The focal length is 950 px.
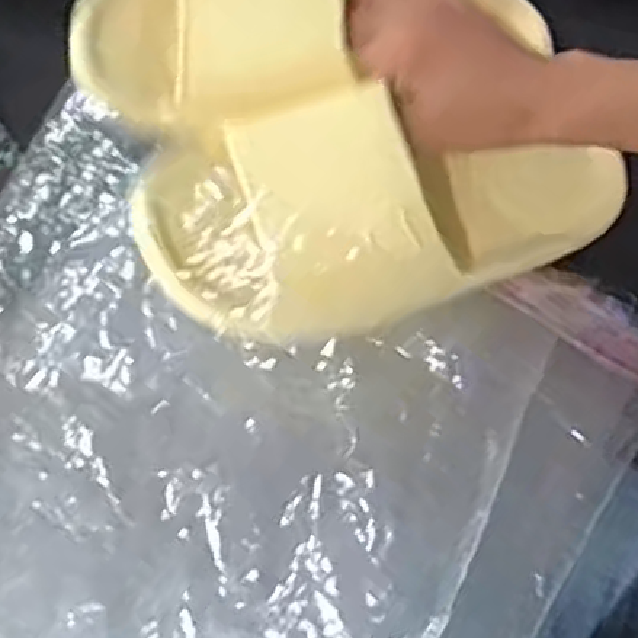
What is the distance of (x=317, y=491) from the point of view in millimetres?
460

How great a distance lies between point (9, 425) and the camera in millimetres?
472

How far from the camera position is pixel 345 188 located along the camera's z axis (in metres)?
0.42

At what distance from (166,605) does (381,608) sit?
97 mm

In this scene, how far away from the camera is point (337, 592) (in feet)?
1.46

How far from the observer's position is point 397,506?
1.496 feet

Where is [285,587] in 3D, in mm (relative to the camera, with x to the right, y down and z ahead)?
(-14, 120, 447)

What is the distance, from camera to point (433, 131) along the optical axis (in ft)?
1.42

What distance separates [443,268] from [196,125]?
0.13m

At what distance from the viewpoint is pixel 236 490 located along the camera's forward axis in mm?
463

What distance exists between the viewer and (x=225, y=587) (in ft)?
1.47

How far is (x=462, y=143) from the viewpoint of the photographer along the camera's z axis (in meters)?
0.43

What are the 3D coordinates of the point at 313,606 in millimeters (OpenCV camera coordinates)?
(-2, 128, 444)

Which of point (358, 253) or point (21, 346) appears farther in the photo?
point (21, 346)

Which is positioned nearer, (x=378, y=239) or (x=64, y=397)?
(x=378, y=239)

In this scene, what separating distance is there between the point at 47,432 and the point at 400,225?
0.20m

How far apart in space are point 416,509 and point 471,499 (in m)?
0.03

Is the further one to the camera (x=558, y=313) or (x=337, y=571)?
(x=558, y=313)

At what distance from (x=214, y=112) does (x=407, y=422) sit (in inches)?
6.85

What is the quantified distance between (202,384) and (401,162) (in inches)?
5.93

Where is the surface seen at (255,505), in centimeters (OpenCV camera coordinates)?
(-2.9, 8.6, 46.1)
